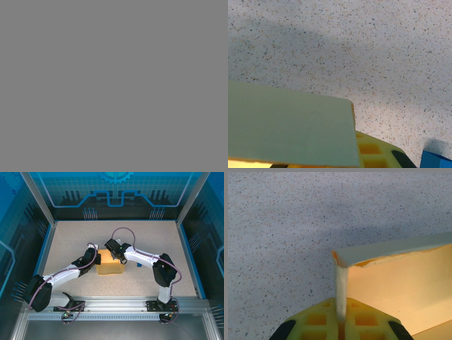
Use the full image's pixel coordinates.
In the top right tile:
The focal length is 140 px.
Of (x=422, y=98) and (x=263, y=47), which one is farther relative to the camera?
(x=422, y=98)

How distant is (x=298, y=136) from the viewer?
0.056 metres

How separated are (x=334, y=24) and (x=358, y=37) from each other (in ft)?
0.136

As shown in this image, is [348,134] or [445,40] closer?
[348,134]

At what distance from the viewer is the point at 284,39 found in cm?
19.6

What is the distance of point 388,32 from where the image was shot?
0.220 metres

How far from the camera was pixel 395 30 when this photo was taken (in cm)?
22.2

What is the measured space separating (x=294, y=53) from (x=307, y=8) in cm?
7.5

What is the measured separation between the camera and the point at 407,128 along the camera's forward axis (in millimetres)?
204

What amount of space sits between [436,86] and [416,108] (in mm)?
51

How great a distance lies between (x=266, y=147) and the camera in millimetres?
51

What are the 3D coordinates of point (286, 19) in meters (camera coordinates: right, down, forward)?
(-0.080, -0.097, 0.201)

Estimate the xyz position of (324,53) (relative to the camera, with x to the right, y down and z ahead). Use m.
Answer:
(-0.023, -0.047, 0.202)

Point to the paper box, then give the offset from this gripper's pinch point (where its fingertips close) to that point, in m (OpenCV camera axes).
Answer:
[291,126], offset (-0.022, -0.017, -0.035)

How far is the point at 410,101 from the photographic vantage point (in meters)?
0.211

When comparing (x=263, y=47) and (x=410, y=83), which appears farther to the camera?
(x=410, y=83)

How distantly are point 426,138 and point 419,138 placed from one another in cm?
1.2

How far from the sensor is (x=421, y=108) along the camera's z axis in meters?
0.212
